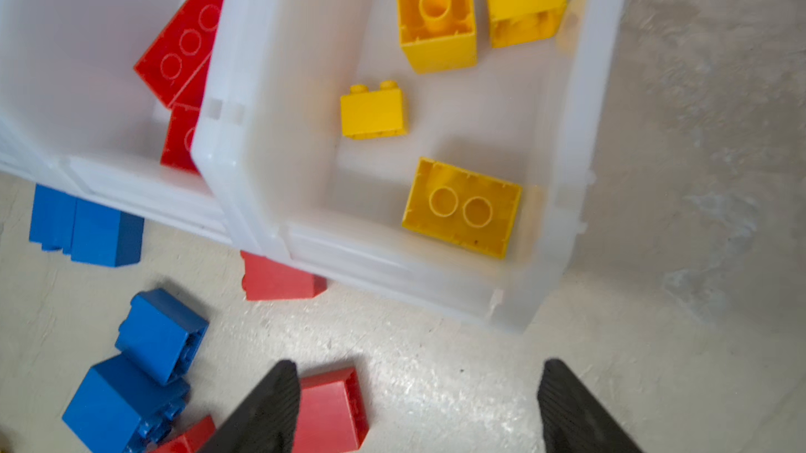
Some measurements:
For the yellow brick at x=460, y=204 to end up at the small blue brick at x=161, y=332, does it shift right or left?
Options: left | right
left
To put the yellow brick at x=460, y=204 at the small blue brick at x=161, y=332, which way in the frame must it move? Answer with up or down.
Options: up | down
down
